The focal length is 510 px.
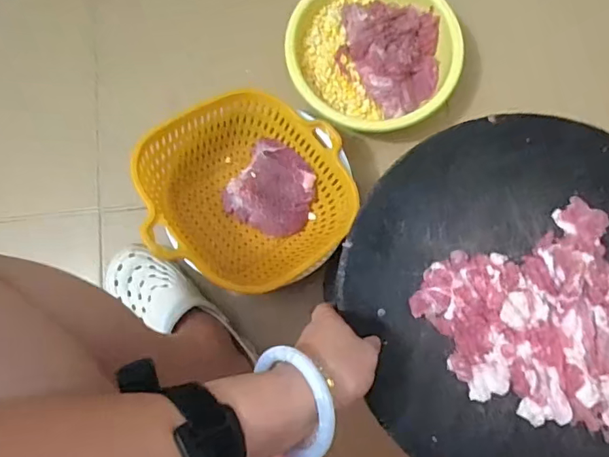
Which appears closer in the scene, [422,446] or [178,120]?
[422,446]

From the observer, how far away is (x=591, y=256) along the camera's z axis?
0.401m

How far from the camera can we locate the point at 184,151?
613mm

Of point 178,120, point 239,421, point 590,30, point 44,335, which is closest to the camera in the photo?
point 239,421

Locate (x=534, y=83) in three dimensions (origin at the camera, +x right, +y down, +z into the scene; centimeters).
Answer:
(46.3, -29.2, 101.8)

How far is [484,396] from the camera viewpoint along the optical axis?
386mm

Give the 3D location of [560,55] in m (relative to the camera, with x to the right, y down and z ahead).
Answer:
(0.507, -0.342, 1.004)

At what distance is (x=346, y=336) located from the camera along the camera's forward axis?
1.117 feet

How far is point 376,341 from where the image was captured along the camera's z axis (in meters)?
0.393

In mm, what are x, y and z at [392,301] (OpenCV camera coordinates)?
(71, 58, 405)

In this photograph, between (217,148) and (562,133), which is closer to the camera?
(562,133)

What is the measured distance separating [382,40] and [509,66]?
508 mm

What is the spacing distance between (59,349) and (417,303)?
253 mm

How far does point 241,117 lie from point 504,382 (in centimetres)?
43.2

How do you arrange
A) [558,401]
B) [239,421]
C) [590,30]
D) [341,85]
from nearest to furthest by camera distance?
[239,421], [558,401], [341,85], [590,30]

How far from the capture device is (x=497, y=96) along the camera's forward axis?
3.434 ft

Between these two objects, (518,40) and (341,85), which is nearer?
(341,85)

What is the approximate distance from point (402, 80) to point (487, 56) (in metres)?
0.493

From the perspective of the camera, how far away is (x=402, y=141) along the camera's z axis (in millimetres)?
727

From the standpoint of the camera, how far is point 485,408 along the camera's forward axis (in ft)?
1.268

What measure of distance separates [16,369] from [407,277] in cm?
27.6

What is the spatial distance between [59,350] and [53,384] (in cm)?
2.0

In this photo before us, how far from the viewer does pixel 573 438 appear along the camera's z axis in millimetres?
387
